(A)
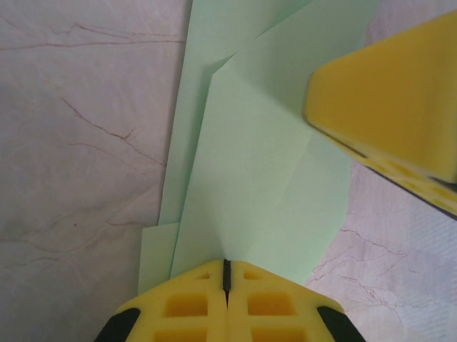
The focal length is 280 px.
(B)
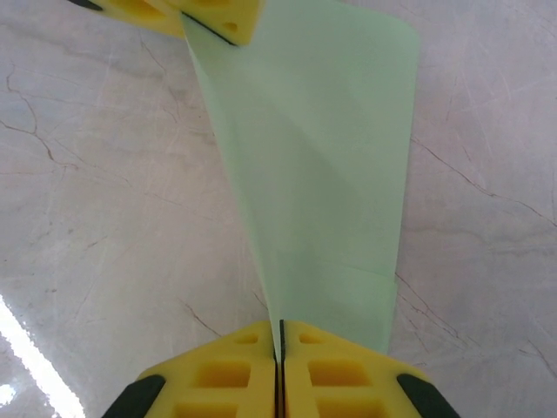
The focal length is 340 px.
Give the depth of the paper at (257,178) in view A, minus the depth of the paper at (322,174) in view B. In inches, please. -0.9
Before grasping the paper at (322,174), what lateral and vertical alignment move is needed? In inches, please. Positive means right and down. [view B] (0.6, -1.1)
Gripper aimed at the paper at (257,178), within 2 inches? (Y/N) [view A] Y.
